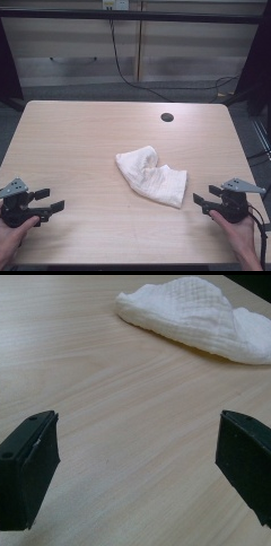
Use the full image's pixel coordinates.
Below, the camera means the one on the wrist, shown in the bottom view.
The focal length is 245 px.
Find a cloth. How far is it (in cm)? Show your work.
Pixel: (207, 320)
Edge pixels: (197, 349), (220, 290)
Apparent span = √((220 − 197)² + (349 − 290)²) = 63 px
Physical span ≈ 6.8 cm
Distance = focal length × physical span ÷ apparent span = 245 × 6.8 ÷ 63 = 26.4 cm
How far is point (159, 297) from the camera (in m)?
0.293
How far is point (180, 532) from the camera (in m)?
0.141
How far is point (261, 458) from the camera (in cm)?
7.2
